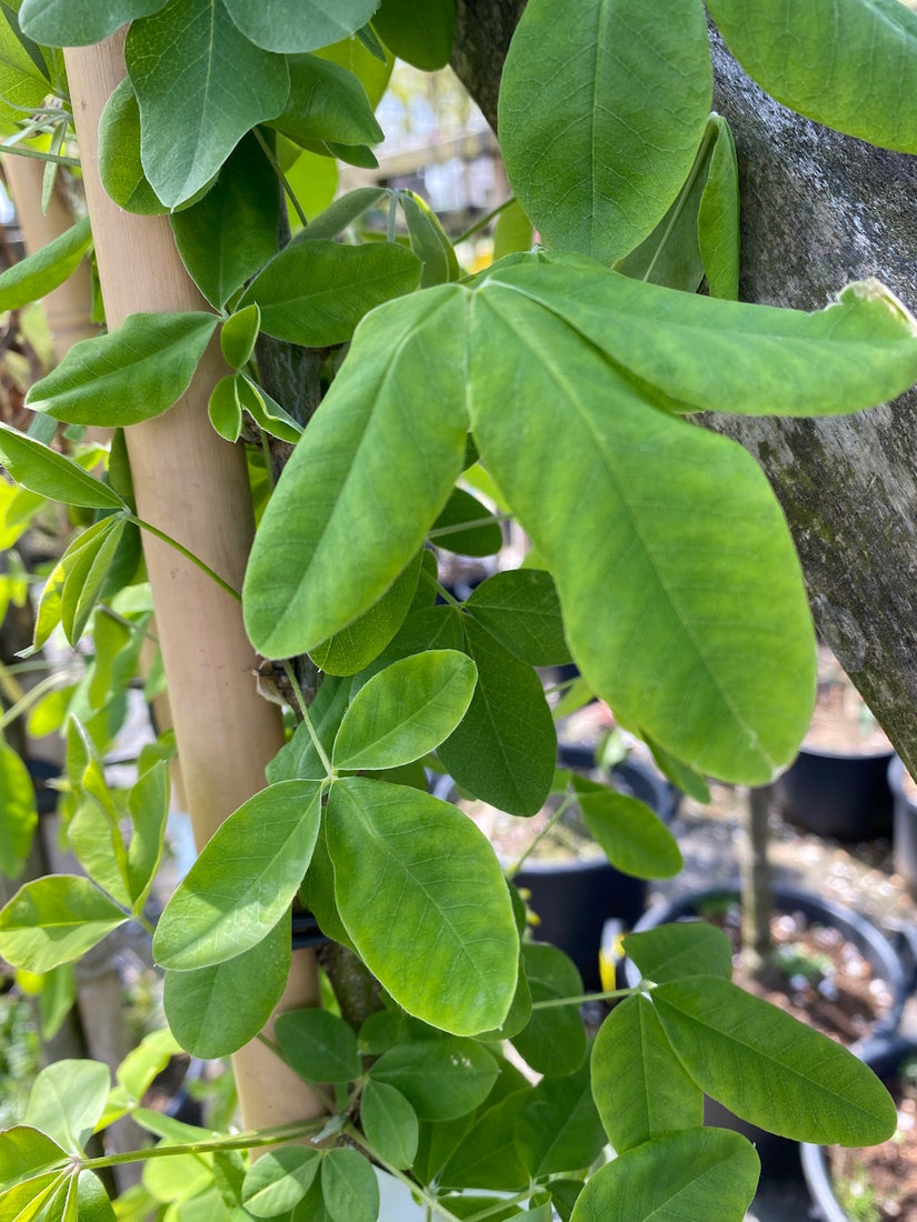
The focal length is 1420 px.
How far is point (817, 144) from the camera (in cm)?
27.9
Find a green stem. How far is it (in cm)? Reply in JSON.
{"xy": [185, 553], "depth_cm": 32.5}
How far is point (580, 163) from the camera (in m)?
0.27
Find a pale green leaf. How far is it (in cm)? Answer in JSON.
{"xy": [365, 478], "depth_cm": 23.3}
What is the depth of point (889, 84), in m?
0.26
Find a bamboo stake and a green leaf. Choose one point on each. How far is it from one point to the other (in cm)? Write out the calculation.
Bamboo stake: pixel (219, 539), depth ≈ 33.3 cm
Green leaf: pixel (669, 599), depth ≈ 21.7 cm
Gap across the image ≈ 9.0 cm
Depth gap = 33.3 − 21.7 = 11.6 cm
Straight-line distance = √(gap across the image² + depth gap²) = √(9.0² + 11.6²) = 14.7 cm
